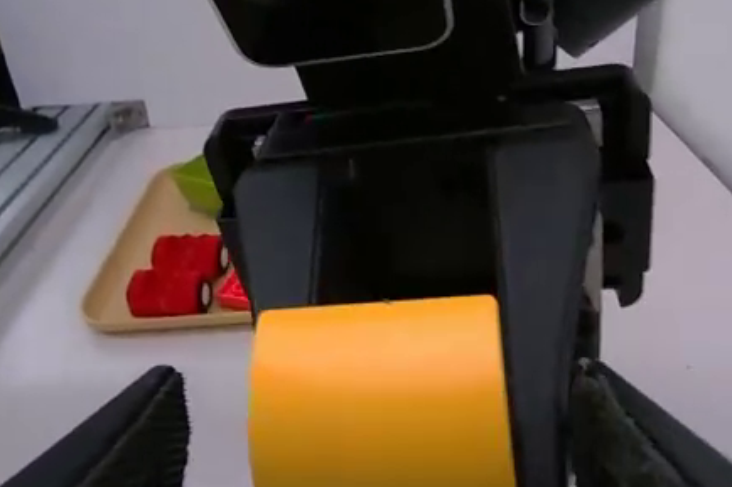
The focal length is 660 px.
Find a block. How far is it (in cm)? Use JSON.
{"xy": [382, 408], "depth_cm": 8.1}
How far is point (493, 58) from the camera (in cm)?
13.8
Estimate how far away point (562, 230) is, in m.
0.114
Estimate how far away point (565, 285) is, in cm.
10.8
